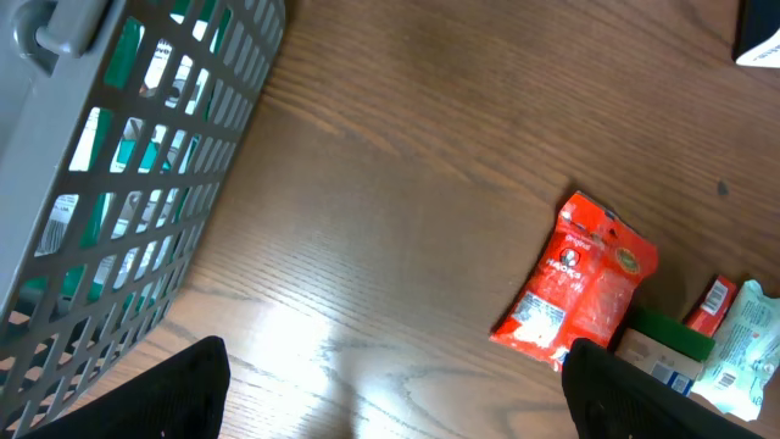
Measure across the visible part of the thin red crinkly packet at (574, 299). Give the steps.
Actual span ≈ 16.0 cm
Edge pixels: (542, 360), (619, 219)
Span in pixels = √((619 - 542)² + (360 - 219)²) = 161 px
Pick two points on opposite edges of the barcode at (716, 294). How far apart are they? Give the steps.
Actual span ≈ 3.2 cm
Edge pixels: (708, 311), (722, 284)
Span in pixels = √((722 - 708)² + (311 - 284)²) = 30 px
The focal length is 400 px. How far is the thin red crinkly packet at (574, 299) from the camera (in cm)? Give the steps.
Depth = focal length × actual span / span in pixels = 400 × 16.0 / 161 = 39.8 cm
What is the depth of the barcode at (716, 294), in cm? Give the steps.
Depth = focal length × actual span / span in pixels = 400 × 3.2 / 30 = 42.7 cm
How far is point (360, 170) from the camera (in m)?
0.39
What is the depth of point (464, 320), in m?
0.41
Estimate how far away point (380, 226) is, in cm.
39.6
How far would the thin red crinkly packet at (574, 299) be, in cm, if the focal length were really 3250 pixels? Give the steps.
Depth = focal length × actual span / span in pixels = 3250 × 16.0 / 161 = 323.0 cm
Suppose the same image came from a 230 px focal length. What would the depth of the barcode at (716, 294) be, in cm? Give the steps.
Depth = focal length × actual span / span in pixels = 230 × 3.2 / 30 = 24.5 cm
